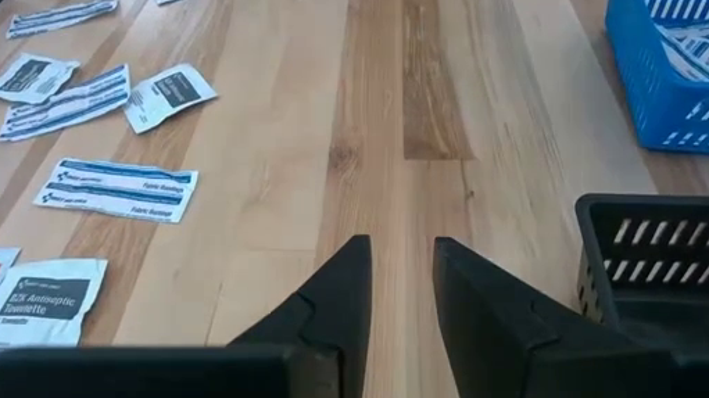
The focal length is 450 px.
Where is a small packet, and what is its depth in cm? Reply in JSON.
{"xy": [175, 89], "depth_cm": 30.9}
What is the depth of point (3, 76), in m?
0.33
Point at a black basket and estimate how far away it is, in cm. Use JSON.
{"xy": [690, 273], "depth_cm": 18.7}
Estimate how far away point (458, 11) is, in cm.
35.1
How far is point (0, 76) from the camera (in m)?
0.33
